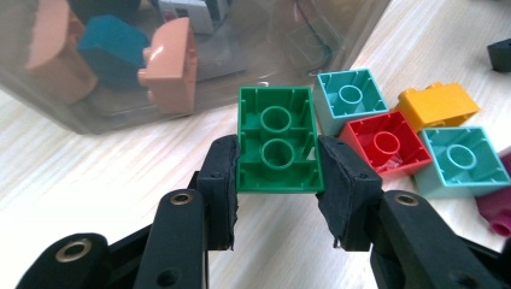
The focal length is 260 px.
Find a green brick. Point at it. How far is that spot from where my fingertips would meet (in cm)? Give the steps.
Where the fingertips would meet: pixel (277, 161), depth ≈ 11.4 cm
Green brick: pixel (279, 139), depth ≈ 9.3 cm
Ahead = object depth - fingertip depth = 9.3 - 11.4 = -2.1 cm
Right of the fingertips ≈ -0.1 cm
Down from the fingertips ≈ -0.9 cm
Total distance = √(ahead² + right² + down²) = √((-2.1)² + (-0.1)² + (-0.9)²) = 2.3 cm
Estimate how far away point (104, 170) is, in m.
0.149
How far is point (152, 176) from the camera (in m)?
0.147
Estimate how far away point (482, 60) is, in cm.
18.9
